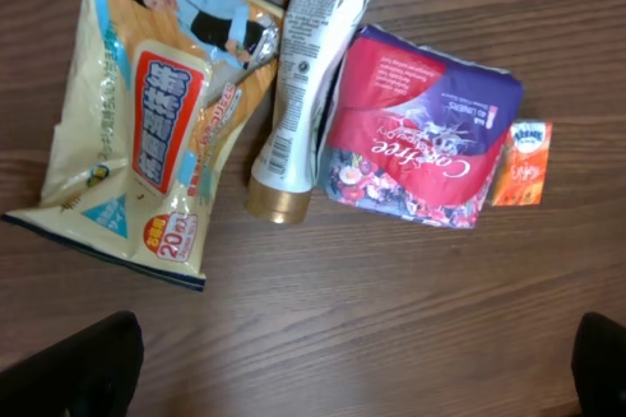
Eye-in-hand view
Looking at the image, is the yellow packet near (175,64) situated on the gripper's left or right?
left

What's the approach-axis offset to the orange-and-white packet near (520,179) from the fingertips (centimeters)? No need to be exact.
approx. 25 centimeters

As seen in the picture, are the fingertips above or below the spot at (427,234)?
below

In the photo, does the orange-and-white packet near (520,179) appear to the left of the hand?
no

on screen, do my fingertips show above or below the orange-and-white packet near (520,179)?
below

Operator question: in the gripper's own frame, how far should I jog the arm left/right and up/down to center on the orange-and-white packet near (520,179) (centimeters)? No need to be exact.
14 centimeters right and 7 centimeters down

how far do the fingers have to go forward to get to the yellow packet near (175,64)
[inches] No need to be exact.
approx. 8 inches

